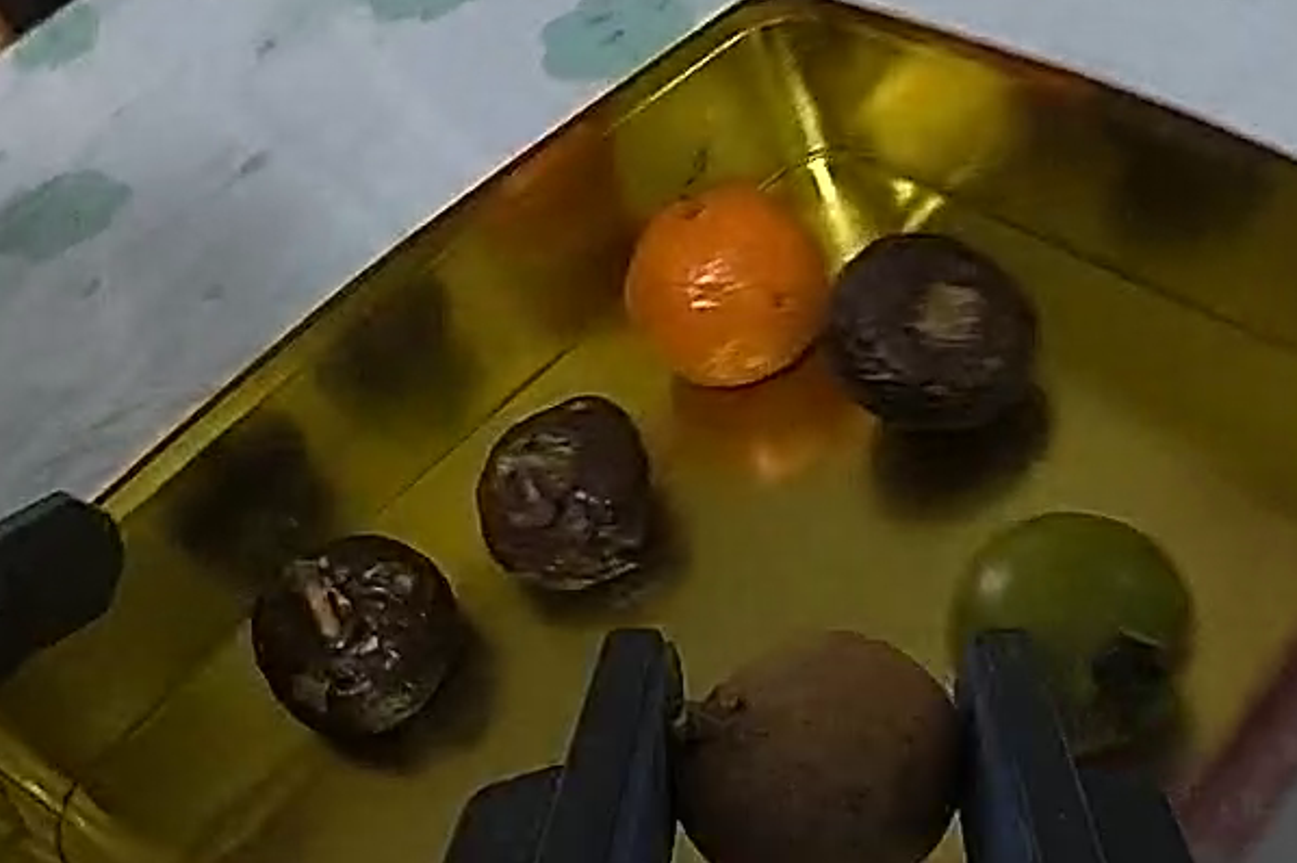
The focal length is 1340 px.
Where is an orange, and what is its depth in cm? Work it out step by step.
Position in the image: (721, 291)
Endpoints: (661, 211), (793, 360)
Size in the image = √((793 - 661)² + (360 - 211)²) = 199 px
Physical size ≈ 3.9 cm
Distance from the camera = focal length · physical size / size in the image = 1340 · 3.9 / 199 = 26.3 cm
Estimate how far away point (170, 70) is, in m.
0.448
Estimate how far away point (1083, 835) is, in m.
0.089
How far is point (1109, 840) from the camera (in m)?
0.089
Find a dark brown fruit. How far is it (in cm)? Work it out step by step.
Position in the image: (564, 497)
Endpoints: (563, 402), (563, 590)
Size in the image = 590 - 402 = 188 px
Physical size ≈ 3.5 cm
Distance from the camera = focal length · physical size / size in the image = 1340 · 3.5 / 188 = 24.9 cm
